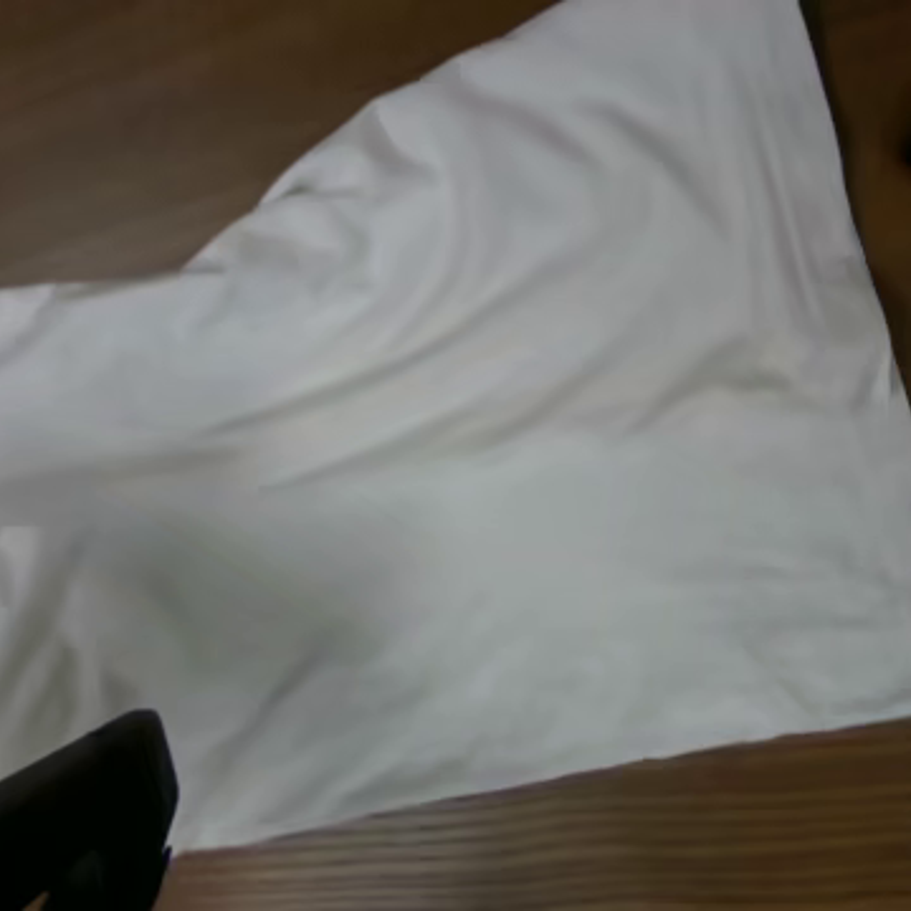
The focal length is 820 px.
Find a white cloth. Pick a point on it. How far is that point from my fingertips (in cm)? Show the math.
Where the fingertips would meet: pixel (572, 754), depth ≈ 9.5 cm
White cloth: pixel (433, 494), depth ≈ 38.3 cm
Forward = object depth - fingertip depth = 38.3 - 9.5 = 28.8 cm
Right of the fingertips ≈ -6.5 cm
Down from the fingertips ≈ -1.6 cm
Total distance = √(forward² + right² + down²) = √(28.8² + (-6.5)² + (-1.6)²) = 29.6 cm
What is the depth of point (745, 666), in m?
0.361
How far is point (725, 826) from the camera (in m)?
0.377
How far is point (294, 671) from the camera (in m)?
0.416
